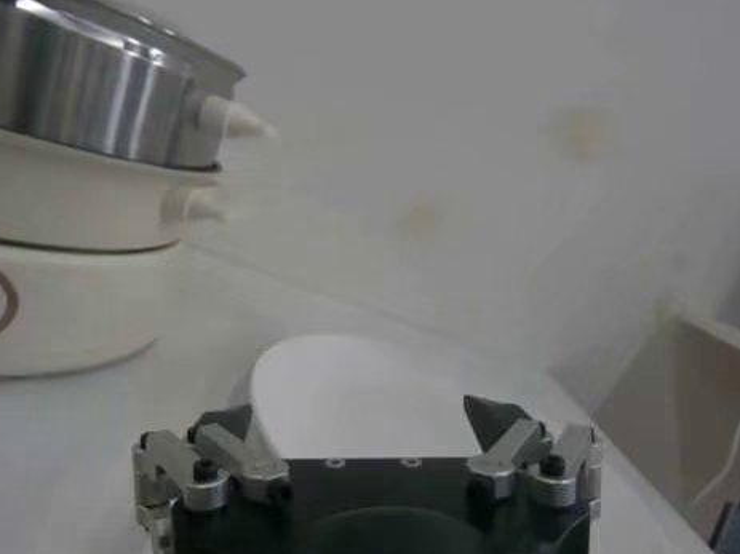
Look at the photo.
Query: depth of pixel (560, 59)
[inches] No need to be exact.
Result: Approx. 27 in
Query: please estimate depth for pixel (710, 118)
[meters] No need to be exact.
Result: Approx. 0.71 m
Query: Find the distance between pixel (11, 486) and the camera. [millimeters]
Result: Approx. 238 mm
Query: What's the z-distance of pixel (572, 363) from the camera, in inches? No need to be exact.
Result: Approx. 31 in
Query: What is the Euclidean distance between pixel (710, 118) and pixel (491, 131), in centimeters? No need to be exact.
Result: Approx. 29 cm
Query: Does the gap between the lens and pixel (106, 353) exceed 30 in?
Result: No
